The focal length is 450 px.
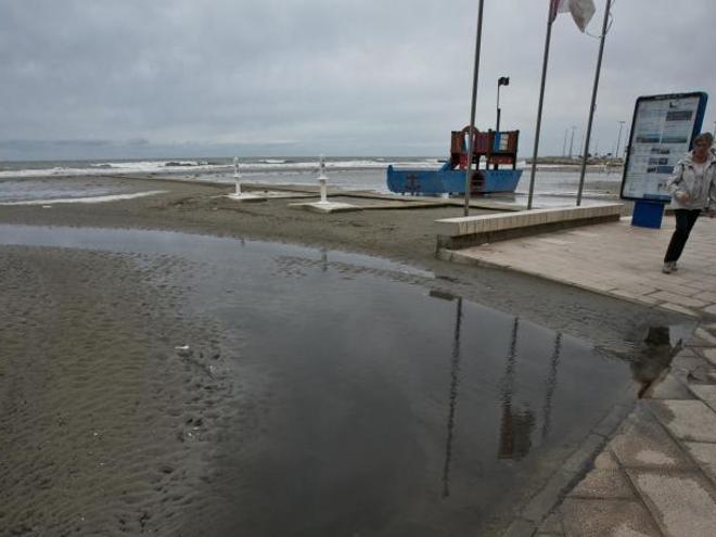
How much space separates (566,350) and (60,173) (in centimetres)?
4332

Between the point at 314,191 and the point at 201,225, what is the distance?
8.53m

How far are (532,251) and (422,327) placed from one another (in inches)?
155

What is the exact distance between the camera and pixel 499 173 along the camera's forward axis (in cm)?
2343

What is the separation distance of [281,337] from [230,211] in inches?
368

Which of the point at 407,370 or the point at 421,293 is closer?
the point at 407,370

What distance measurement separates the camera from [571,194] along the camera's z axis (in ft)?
73.6

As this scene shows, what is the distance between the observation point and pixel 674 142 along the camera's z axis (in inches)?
372

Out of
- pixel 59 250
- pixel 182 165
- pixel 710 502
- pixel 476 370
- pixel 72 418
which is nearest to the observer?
pixel 710 502

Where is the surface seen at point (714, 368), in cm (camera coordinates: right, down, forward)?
(278, 78, 350)

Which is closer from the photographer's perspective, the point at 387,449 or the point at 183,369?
the point at 387,449

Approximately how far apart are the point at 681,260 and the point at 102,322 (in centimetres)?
805

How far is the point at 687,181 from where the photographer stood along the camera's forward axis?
592 cm

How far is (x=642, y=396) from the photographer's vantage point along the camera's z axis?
3109 mm

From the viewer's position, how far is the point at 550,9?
29.1 ft

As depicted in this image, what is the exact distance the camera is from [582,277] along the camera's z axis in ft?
19.7

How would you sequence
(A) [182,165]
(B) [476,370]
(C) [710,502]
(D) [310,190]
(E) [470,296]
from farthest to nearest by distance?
(A) [182,165]
(D) [310,190]
(E) [470,296]
(B) [476,370]
(C) [710,502]

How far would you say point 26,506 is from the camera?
217cm

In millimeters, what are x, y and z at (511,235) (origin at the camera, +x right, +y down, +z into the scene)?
(2865, -604, 8419)

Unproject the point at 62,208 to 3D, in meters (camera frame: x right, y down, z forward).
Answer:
(-8.66, -1.74, 13.44)

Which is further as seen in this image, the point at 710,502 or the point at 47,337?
the point at 47,337

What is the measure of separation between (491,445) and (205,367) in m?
2.21

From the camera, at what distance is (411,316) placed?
4738 millimetres
